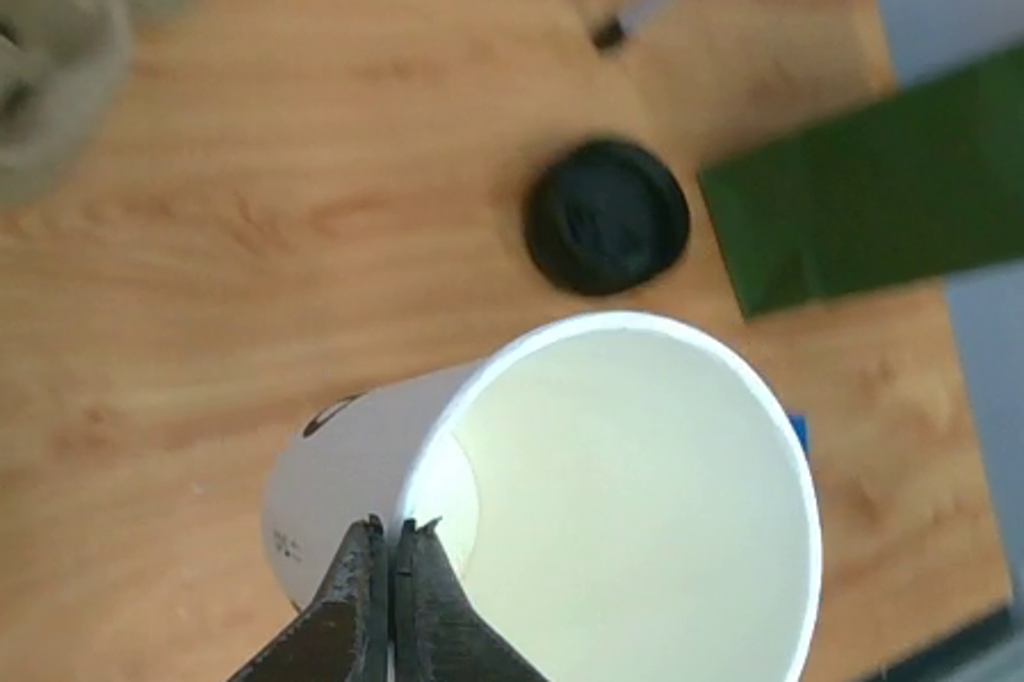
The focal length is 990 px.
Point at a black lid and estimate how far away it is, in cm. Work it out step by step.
Position in the image: (603, 199)
Opposite edges: (570, 150), (636, 283)
Span in pixels = √((636 - 570)² + (283 - 150)²) = 148 px
Actual span ≈ 8.5 cm
Distance = focal length · actual span / span in pixels = 990 · 8.5 / 148 = 56.9 cm
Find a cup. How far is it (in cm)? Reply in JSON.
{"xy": [596, 455], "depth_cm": 19.9}
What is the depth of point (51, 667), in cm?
43.0
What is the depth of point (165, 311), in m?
0.475
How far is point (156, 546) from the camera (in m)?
0.459
